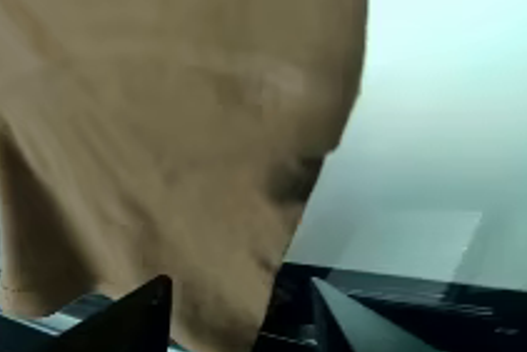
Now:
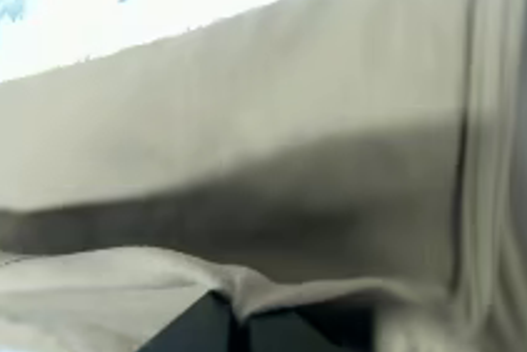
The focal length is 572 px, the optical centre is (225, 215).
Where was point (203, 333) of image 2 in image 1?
on the gripper
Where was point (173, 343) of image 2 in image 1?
on the gripper
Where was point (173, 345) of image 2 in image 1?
on the gripper
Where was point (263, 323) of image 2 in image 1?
on the gripper
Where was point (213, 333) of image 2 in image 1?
on the gripper
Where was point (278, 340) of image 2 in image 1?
on the gripper
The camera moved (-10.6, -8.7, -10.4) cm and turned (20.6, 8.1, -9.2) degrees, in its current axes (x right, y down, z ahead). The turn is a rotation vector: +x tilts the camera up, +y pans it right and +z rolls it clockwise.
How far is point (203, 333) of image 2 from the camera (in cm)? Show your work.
In image 1: it moves with the camera, so can't triangulate
Depth ≈ 12.4 cm
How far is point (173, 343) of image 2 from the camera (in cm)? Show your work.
In image 1: it moves with the camera, so can't triangulate
Depth ≈ 11.9 cm
